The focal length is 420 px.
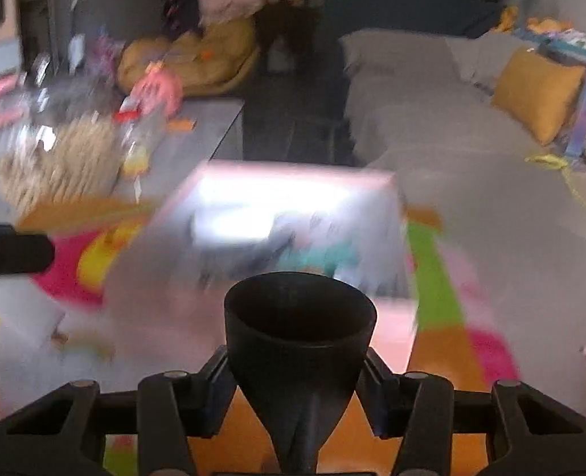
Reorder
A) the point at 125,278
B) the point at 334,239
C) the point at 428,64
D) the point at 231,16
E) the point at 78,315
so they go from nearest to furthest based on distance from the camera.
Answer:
1. the point at 125,278
2. the point at 78,315
3. the point at 334,239
4. the point at 428,64
5. the point at 231,16

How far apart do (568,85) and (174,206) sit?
1134 millimetres

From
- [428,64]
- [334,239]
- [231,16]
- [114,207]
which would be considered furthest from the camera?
[231,16]

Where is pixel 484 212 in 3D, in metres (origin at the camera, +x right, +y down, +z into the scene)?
(0.317, -0.045, 0.653)

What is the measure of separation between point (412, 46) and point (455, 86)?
1.229 feet

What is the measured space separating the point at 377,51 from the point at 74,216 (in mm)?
1800

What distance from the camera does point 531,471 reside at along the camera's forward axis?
2.00 inches

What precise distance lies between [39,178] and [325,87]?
1745 millimetres

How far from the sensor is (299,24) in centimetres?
364.6

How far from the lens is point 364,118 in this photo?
4.658 ft

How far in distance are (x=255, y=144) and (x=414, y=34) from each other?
980mm

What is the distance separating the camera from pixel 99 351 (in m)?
0.29

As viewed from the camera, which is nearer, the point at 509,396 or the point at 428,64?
the point at 509,396

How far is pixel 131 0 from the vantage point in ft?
11.19

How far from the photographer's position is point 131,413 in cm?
8.4

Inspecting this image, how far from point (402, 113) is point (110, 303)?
3.786ft

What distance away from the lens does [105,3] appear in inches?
121.35

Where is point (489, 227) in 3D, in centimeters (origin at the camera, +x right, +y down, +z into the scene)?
(30.3, -1.8, 60.7)

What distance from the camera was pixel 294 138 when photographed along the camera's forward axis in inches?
81.23

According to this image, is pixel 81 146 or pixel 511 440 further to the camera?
pixel 81 146

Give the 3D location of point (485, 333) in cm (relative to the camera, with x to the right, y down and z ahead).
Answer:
(14.8, 7.2, 29.7)

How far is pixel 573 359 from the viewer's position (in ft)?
1.18

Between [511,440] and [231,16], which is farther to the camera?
[231,16]
